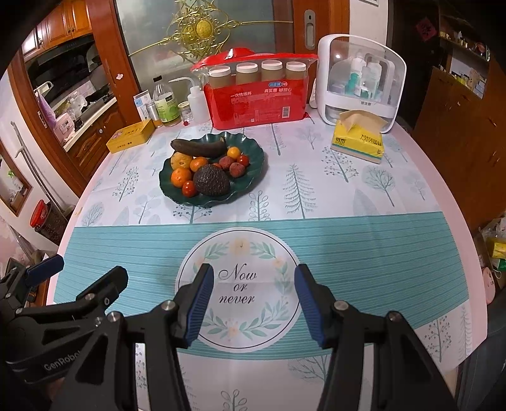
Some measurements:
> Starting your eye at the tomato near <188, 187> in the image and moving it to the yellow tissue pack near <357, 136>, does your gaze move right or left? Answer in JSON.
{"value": "right"}
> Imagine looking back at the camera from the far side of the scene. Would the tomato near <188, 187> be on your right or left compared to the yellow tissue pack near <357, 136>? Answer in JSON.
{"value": "right"}
